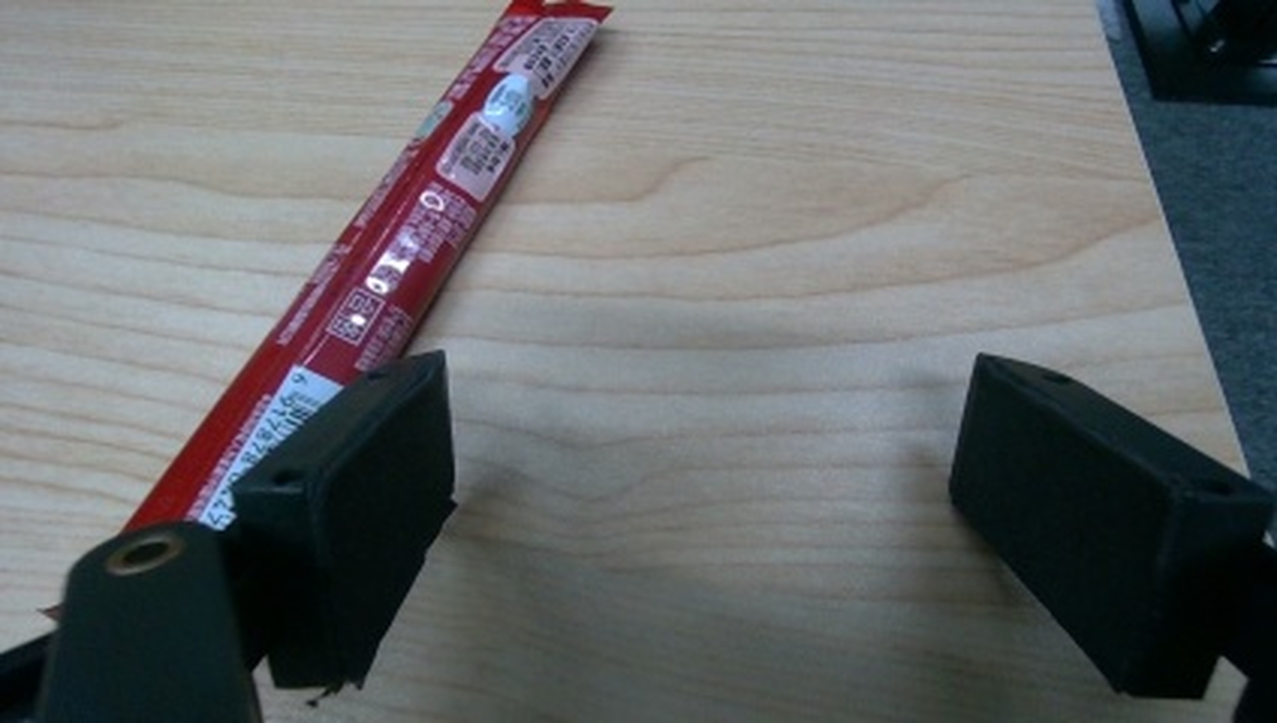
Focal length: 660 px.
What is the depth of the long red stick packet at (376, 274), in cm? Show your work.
True size: about 2.0 cm
Opposite edges: (335, 244), (427, 312)
Size in pixels = sqrt((427 - 335)^2 + (312 - 244)^2) = 114 px
Distance = focal length * true size / size in pixels = 660 * 2.0 / 114 = 11.6 cm
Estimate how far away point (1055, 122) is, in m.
0.138
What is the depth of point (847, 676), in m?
0.090
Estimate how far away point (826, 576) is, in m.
0.096
